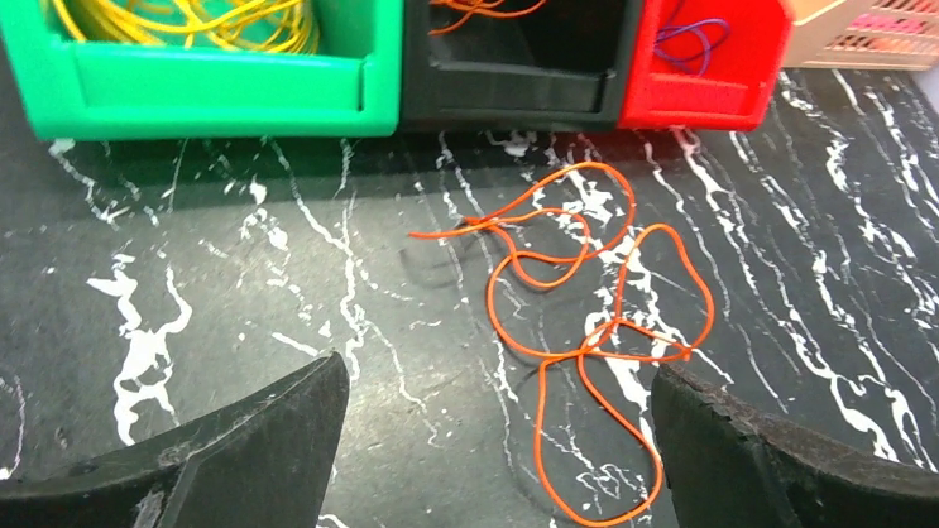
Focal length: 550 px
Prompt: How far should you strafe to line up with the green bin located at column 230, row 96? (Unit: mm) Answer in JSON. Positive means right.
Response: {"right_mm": -93}

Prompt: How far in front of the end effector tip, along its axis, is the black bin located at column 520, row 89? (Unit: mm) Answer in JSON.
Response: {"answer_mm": 154}

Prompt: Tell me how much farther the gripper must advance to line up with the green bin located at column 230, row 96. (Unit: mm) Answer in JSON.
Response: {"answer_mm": 97}

